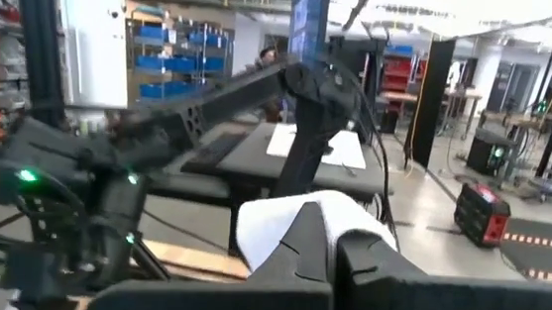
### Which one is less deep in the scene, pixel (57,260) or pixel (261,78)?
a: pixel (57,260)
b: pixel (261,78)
a

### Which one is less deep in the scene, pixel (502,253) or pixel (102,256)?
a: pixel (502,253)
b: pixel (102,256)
b

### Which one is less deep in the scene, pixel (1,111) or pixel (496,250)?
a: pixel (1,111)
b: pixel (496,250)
b

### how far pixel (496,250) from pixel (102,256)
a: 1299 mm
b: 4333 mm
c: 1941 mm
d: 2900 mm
d

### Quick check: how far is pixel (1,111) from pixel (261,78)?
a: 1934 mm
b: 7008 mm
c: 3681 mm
c

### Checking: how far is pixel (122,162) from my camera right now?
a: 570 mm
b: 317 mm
b

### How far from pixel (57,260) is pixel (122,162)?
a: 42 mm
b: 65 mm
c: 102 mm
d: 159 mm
c

